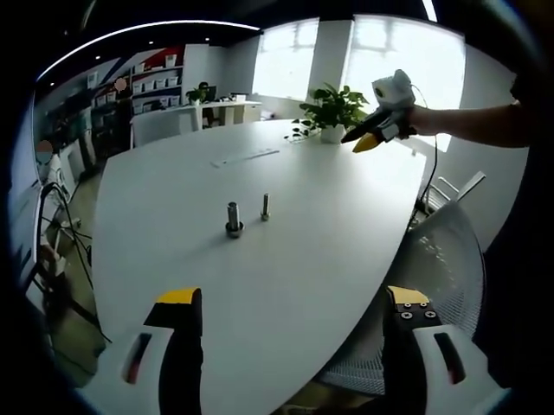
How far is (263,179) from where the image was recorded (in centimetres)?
53.9

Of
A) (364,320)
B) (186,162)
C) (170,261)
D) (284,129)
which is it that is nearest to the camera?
(364,320)

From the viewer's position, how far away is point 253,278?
10.70 inches

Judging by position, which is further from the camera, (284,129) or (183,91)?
(183,91)

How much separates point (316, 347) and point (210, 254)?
0.225 metres

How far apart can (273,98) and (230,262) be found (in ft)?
12.849

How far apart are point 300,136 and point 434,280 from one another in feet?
3.307

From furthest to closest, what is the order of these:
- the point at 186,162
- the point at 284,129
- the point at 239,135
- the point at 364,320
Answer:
the point at 284,129 > the point at 239,135 > the point at 186,162 > the point at 364,320

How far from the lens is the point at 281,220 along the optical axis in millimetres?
394

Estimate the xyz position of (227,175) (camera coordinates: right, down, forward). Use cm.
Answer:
(-18.2, -10.9, 53.0)

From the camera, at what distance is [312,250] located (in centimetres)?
33.6

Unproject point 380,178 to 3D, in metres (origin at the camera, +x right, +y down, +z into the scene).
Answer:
(0.393, -0.141, 0.696)

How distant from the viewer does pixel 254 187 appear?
1.623ft

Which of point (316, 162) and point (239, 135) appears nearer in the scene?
point (316, 162)

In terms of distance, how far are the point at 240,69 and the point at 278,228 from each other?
4.832 metres

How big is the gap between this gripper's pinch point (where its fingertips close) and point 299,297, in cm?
15.7

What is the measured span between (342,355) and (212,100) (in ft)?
13.127

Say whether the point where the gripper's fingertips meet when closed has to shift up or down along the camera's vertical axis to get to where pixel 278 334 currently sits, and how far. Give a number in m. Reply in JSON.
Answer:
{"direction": "down", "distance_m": 0.104}

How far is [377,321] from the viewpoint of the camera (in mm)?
226

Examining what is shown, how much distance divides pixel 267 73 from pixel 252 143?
11.709ft

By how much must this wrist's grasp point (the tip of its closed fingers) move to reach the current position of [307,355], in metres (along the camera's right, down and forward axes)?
(0.023, 0.127, 0.067)

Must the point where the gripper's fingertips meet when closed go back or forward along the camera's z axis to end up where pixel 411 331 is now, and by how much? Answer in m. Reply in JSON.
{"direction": "back", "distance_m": 0.060}

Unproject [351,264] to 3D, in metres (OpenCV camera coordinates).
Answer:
(0.118, 0.098, 0.316)

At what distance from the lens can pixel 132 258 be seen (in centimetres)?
24.5

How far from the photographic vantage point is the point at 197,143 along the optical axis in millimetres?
766

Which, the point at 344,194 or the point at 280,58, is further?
the point at 280,58

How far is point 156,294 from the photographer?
20.9 cm
